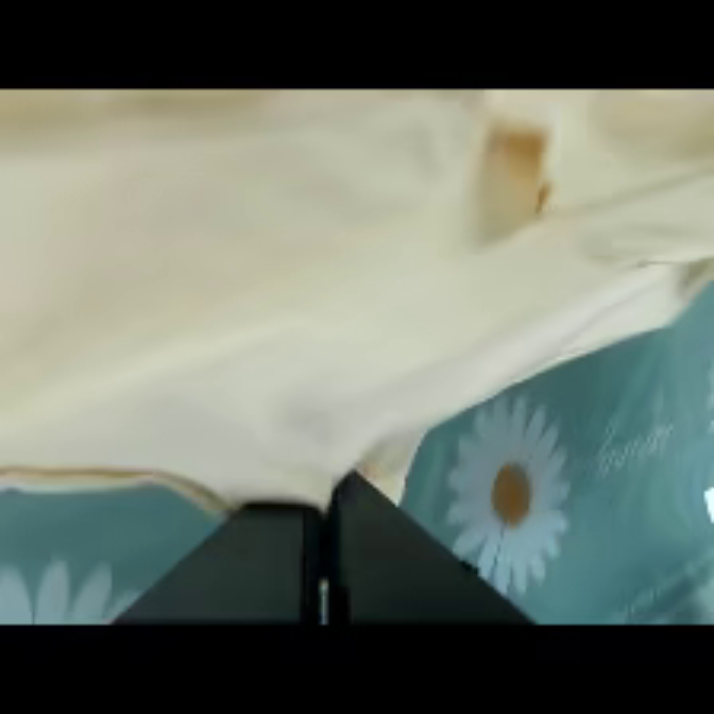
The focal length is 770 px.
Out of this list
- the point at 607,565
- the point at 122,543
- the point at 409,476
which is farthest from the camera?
the point at 607,565

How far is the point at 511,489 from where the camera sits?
1.706 ft

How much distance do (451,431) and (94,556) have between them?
0.766ft

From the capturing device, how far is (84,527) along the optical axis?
0.357 metres

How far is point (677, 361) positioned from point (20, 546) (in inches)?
20.85

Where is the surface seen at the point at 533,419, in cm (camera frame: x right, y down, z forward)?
(14.0, 3.5, 53.5)

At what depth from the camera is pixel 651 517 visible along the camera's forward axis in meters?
0.609

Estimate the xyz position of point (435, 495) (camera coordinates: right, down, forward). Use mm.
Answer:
(64, 80, 481)

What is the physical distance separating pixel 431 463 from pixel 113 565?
0.674ft

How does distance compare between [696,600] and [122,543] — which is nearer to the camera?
[122,543]

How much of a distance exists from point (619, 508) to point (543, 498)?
0.290 ft

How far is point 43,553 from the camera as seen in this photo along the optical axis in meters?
0.349

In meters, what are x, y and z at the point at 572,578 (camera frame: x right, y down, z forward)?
(0.172, 0.151, 0.551)

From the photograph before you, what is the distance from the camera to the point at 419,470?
0.475 m

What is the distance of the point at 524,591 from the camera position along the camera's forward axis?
1.713 feet

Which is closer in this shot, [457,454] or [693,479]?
[457,454]

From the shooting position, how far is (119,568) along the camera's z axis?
0.368 meters

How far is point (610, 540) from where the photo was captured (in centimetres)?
57.8

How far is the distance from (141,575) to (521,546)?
0.269 m

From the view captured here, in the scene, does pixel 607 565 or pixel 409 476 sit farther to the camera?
pixel 607 565

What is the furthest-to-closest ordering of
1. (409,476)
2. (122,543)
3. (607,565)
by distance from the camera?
(607,565), (409,476), (122,543)

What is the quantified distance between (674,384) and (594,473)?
0.419 feet

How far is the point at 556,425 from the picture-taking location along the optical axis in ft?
1.798
